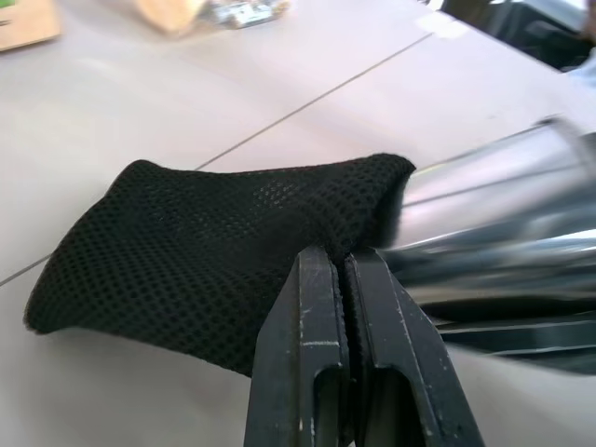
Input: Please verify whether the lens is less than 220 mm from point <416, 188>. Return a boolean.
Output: true
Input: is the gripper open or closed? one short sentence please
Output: the gripper is closed, pinching some fabric between its fingers.
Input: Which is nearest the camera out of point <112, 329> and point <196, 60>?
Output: point <112, 329>
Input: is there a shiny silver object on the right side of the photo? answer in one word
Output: yes
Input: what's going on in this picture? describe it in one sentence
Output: a gripper with dark fingers is holding a piece of black textured cloth above a pale surface, with a shiny metallic object next to it on the right.
